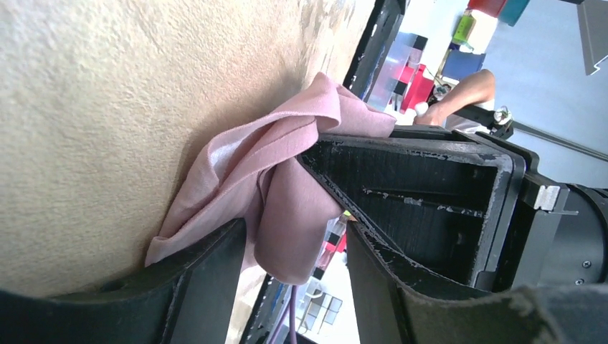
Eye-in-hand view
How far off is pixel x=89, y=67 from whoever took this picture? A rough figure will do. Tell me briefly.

Pixel x=89, y=67 lies at roughly 2 inches from the camera.

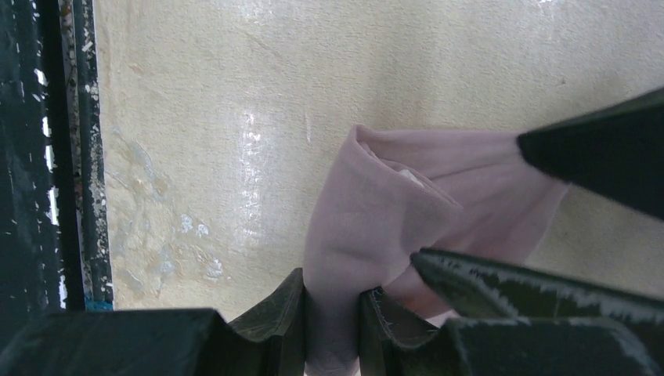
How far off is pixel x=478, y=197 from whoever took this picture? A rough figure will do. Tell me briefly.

Pixel x=478, y=197 lies at roughly 5 inches from the camera.

